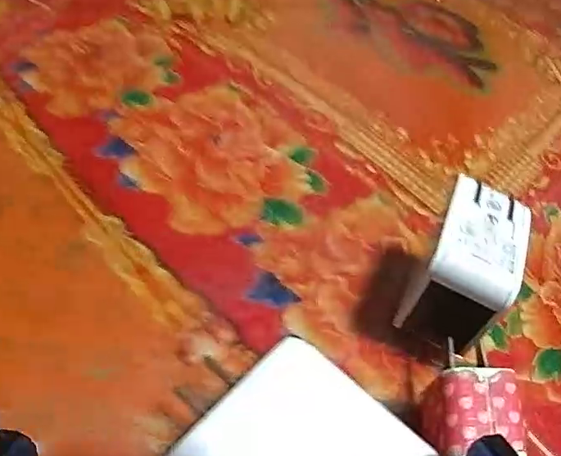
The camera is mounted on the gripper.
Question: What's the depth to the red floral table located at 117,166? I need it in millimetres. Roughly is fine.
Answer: 224 millimeters.

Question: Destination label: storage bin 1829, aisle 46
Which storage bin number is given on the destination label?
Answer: Storage bin 1829.

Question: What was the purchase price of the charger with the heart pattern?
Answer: The photo cannot show that.

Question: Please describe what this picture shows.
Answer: The picture shows a white and black charger, a pink charger with a heart pattern, and part of a plain white object resting on a red and orange floral surface.

